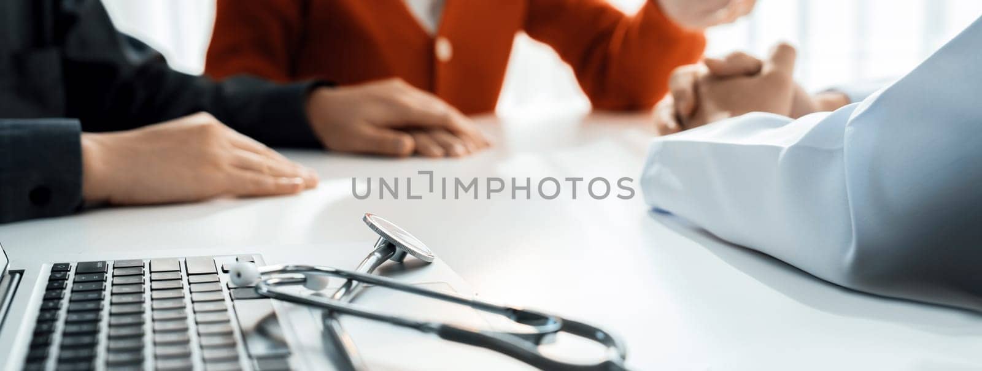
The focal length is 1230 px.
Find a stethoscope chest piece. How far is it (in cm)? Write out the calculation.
Position in the image: (398, 240)
Edges: (361, 217), (432, 261)
Size in the image = √((432 - 361)² + (261 - 217)²) = 84 px
Actual size ≈ 4.4 cm
Distance = focal length · actual size / size in the image = 1230 · 4.4 / 84 = 64.4 cm
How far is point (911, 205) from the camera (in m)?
0.587
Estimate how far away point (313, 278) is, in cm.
59.0
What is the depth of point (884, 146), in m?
0.591
